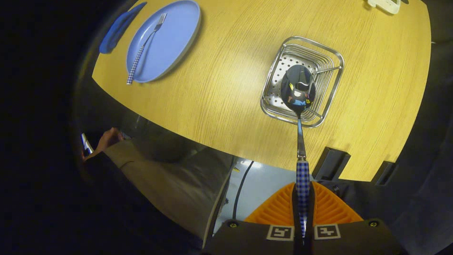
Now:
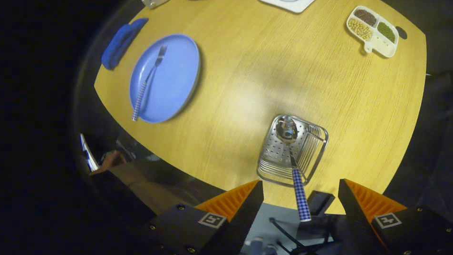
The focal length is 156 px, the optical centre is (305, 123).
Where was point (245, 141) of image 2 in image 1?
[247, 85]
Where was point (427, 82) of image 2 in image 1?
[432, 45]
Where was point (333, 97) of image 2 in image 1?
[341, 42]
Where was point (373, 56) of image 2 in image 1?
[377, 12]
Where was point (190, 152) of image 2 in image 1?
[186, 108]
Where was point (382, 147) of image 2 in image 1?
[396, 99]
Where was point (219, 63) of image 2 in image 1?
[220, 16]
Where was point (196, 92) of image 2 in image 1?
[195, 45]
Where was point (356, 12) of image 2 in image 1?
out of view
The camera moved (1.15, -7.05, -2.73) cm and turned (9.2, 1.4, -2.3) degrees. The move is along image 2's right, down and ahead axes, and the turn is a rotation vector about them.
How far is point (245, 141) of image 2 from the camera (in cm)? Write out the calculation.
Match in image 1: (247, 85)
Lens distortion: too large to triangulate
Depth by eye ≈ 27.5 cm
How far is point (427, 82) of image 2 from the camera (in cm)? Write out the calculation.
Match in image 1: (432, 45)
Lens distortion: too large to triangulate
Depth by eye ≈ 49.3 cm
